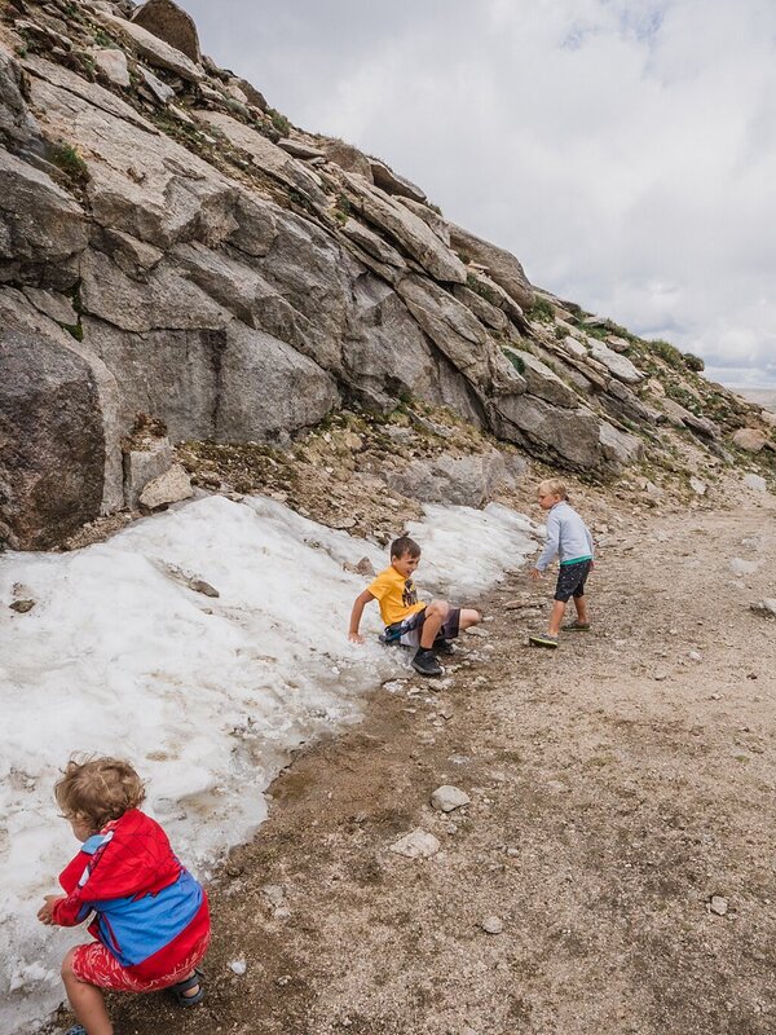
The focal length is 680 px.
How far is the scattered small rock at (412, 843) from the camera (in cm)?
446.9
